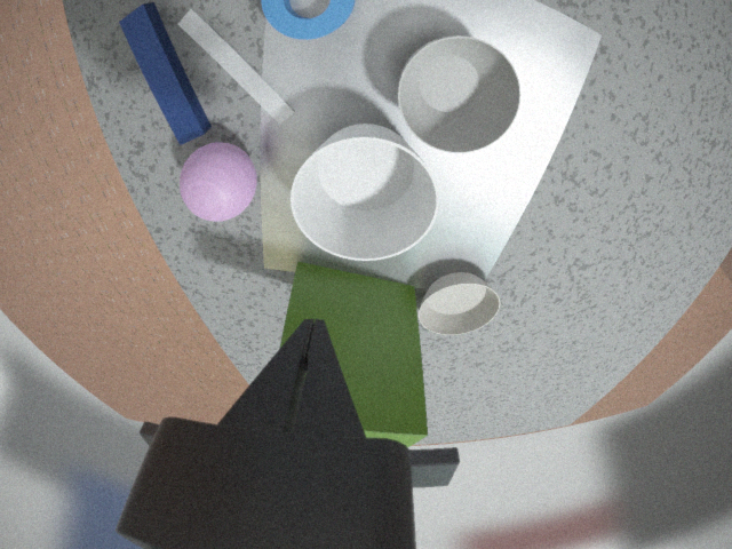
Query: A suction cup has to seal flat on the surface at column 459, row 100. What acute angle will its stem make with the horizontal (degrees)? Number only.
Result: 90
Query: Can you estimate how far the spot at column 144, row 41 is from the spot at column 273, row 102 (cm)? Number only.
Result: 12.3
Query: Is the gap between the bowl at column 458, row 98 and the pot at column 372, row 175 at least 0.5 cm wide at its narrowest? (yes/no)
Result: yes
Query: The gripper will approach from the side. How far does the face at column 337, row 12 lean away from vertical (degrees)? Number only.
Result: 90
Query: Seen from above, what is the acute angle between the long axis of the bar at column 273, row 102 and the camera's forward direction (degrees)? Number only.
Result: 37
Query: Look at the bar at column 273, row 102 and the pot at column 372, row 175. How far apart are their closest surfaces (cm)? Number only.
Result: 3.5
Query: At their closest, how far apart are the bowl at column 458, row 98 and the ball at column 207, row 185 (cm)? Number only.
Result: 12.4
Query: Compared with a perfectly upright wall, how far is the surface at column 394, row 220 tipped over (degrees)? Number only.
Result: 12
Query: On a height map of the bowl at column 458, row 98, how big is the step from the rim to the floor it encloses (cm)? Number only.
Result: 3.9
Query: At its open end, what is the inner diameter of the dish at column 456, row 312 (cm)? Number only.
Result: 9.6
